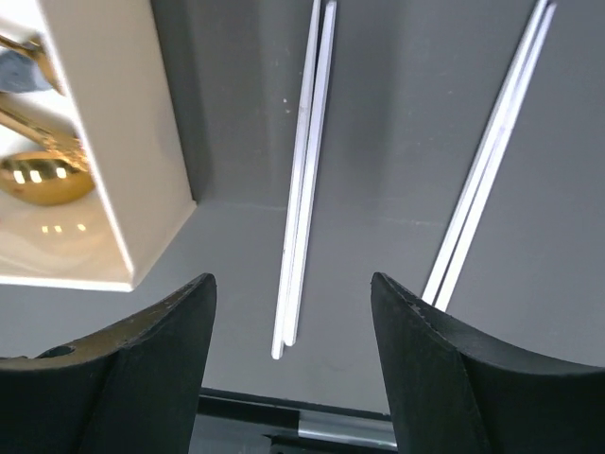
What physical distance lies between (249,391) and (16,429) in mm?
285

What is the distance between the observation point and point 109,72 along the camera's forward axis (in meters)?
0.14

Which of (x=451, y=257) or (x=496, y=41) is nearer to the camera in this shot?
(x=496, y=41)

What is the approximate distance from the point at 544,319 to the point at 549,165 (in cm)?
10.6

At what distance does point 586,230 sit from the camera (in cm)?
19.7

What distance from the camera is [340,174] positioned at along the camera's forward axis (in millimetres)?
200

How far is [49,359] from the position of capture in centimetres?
6.6

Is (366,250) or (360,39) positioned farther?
(366,250)

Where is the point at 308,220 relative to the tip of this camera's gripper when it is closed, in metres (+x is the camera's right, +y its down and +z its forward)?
(0.007, -0.026, 0.067)

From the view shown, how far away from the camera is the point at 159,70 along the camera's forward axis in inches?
6.92

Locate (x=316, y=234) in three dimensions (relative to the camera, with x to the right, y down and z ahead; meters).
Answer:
(0.008, 0.002, 0.222)

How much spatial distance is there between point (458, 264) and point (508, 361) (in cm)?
16.1

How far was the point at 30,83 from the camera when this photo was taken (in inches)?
7.52

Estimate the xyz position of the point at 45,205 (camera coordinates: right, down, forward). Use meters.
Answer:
(-0.153, -0.015, 0.219)

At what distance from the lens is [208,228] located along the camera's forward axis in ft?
0.76

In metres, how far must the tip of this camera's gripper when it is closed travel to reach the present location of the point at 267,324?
0.13

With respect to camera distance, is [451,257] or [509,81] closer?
[509,81]

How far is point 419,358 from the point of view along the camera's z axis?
0.298 feet

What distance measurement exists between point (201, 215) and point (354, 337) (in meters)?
0.13

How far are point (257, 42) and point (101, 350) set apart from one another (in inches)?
5.88

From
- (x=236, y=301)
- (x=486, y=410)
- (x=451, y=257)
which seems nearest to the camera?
(x=486, y=410)

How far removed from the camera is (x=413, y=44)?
16.3 centimetres

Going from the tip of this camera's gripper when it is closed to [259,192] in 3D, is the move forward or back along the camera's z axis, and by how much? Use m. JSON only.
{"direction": "forward", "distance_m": 0.063}

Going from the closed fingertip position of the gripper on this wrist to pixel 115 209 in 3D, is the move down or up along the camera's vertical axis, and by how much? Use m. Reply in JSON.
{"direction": "up", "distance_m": 0.028}

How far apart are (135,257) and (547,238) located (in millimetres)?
213

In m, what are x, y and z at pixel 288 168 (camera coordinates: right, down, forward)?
(-0.007, -0.033, 0.203)

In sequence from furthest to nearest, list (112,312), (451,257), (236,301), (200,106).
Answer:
(112,312) > (236,301) > (451,257) > (200,106)
